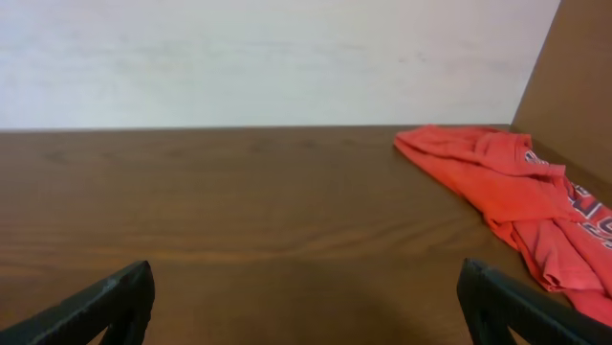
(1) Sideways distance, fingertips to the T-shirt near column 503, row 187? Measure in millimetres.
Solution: 279 millimetres right
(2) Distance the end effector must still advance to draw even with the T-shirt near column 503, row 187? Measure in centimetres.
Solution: 31.5 centimetres
